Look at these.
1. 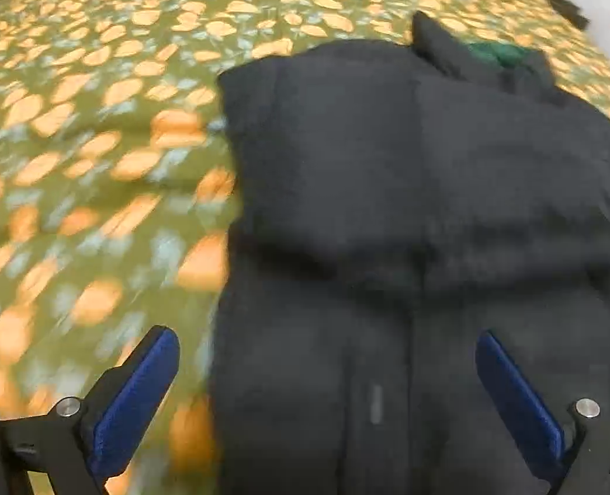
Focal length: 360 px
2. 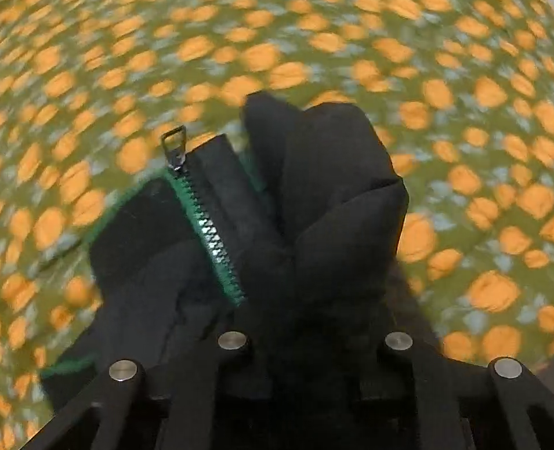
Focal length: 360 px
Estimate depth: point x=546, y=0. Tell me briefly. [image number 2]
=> Estimated at 417 millimetres.
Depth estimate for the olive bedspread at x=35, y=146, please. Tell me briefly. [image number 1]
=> Roughly 259 millimetres from the viewpoint.
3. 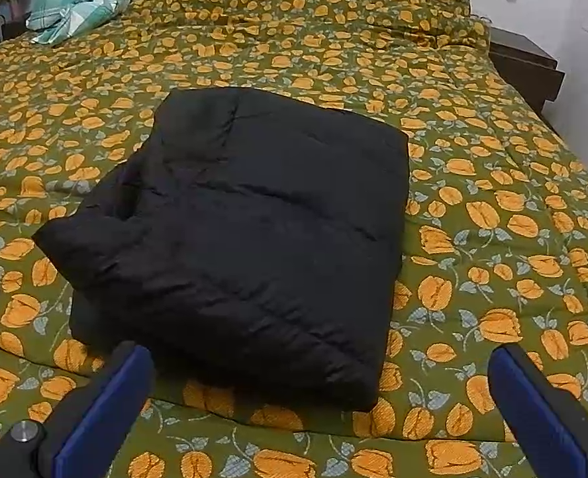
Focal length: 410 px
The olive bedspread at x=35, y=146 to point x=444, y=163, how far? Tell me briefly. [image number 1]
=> It's about 346 millimetres.
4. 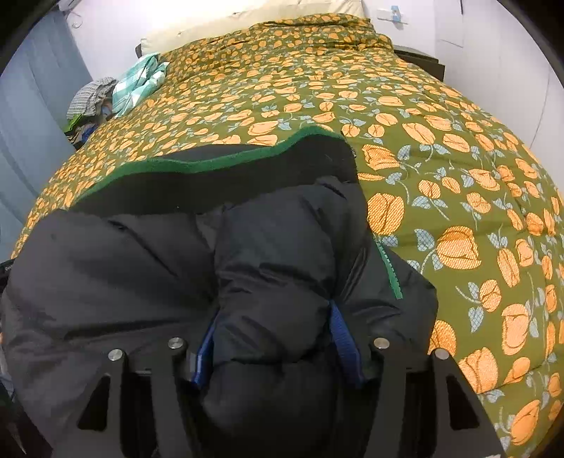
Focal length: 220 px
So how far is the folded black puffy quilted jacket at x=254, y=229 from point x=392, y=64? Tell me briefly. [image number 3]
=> Estimated: 849 millimetres.
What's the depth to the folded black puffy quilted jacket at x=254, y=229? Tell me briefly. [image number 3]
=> Close to 300 millimetres.
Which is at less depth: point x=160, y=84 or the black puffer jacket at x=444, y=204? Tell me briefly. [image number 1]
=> The black puffer jacket at x=444, y=204 is the nearer one.
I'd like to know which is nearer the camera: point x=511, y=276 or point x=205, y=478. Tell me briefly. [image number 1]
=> Point x=205, y=478, it seems.
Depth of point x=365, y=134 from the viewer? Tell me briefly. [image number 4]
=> It's roughly 244 millimetres from the lens.
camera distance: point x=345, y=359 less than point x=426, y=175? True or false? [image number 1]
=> True.
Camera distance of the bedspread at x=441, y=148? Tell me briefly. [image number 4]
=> Roughly 203 millimetres.
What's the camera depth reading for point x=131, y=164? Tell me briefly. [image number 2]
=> Somewhere near 382 millimetres.
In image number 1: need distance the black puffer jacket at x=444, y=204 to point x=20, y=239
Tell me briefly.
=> About 298 millimetres.
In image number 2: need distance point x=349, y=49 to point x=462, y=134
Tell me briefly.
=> ~183 millimetres
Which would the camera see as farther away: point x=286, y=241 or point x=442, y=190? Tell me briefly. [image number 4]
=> Point x=442, y=190 is further away.
